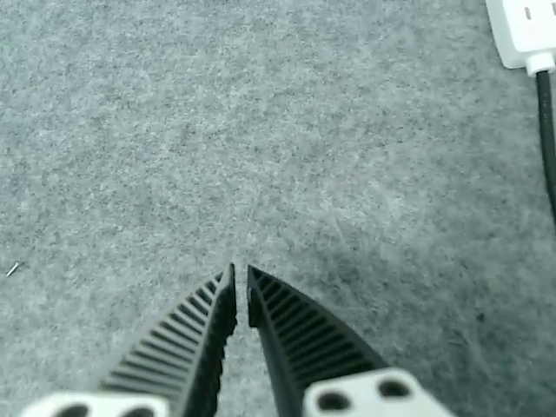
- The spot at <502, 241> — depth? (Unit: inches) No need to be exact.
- I'd say 6 inches.
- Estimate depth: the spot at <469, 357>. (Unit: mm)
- That's 143 millimeters.
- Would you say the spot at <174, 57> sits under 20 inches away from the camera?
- yes
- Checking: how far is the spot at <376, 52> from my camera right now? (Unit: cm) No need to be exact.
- The camera is 17 centimeters from the spot at <376, 52>.
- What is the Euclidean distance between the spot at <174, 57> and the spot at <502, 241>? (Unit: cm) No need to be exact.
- My estimate is 16 centimeters.
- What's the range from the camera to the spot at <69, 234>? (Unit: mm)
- I'd estimate 171 millimeters.
